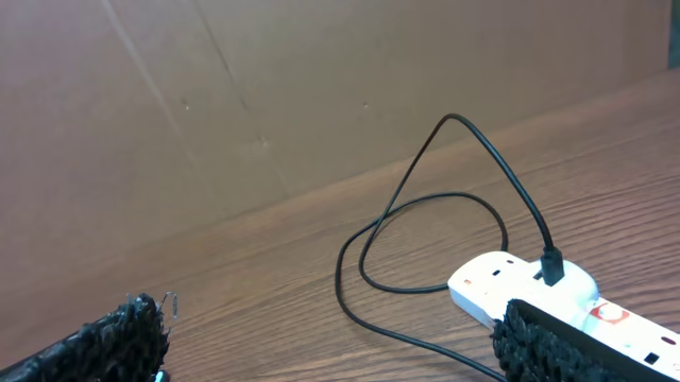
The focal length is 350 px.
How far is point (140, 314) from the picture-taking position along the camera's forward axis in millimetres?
82

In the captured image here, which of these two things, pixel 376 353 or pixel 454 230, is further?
pixel 454 230

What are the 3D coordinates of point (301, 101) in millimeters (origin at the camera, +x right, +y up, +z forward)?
(-62, 154, 599)

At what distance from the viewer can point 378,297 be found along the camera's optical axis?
361mm

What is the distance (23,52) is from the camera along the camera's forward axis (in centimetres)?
57.4

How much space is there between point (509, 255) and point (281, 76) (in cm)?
44.8

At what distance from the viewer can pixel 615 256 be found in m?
0.296

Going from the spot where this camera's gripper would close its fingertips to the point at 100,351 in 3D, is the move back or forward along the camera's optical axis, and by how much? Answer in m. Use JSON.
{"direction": "back", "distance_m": 0.026}

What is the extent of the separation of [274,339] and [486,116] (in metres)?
0.496

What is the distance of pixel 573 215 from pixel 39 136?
0.852m

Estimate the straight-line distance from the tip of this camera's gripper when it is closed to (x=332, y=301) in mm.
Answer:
299

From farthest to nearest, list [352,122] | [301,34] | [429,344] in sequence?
[352,122] → [301,34] → [429,344]

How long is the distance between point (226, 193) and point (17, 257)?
50.1 centimetres

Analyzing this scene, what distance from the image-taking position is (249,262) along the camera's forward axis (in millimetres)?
517

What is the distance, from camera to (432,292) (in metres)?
0.341

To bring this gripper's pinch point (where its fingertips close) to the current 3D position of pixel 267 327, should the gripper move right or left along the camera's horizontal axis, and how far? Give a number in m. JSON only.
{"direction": "left", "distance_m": 0.077}

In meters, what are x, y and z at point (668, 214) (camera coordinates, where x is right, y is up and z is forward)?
(0.305, -0.023, 0.314)

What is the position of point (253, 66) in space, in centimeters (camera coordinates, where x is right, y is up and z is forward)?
(-14.1, 20.8, 57.8)

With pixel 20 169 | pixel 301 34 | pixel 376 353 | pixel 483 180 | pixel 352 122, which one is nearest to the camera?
pixel 376 353

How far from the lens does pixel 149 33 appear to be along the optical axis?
0.560m

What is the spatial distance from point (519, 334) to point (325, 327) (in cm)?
29.0

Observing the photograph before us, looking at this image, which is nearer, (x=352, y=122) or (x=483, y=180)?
(x=483, y=180)

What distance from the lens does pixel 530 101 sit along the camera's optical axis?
1.933 feet

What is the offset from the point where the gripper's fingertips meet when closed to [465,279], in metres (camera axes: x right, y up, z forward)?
(0.114, -0.045, 0.208)

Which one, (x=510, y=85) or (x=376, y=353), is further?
(x=510, y=85)

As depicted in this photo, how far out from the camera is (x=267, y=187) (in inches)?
26.09

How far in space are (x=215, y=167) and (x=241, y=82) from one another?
168mm
